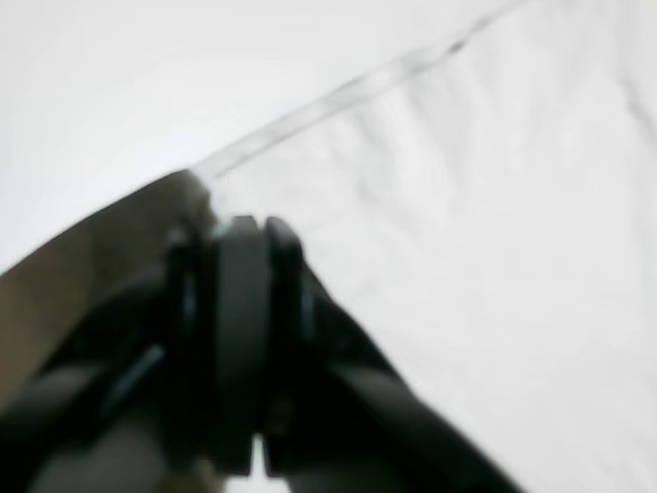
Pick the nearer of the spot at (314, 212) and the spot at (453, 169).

Between the spot at (453, 169) and the spot at (314, 212), the nearer to the camera turns out to be the spot at (314, 212).

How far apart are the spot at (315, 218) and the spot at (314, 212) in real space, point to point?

The direct distance between the spot at (315, 218) and the spot at (314, 212) works out to 2 mm.

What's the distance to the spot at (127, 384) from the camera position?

The distance from the camera to the spot at (127, 384) comes out to 74 mm.

